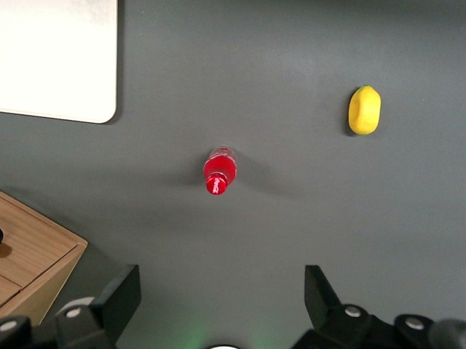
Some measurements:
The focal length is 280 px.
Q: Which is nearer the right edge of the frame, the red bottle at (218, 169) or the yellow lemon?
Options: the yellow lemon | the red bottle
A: the yellow lemon
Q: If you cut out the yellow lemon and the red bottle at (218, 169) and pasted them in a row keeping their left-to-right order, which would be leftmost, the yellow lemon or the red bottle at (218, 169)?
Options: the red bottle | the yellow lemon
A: the red bottle
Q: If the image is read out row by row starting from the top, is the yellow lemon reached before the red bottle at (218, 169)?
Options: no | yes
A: yes
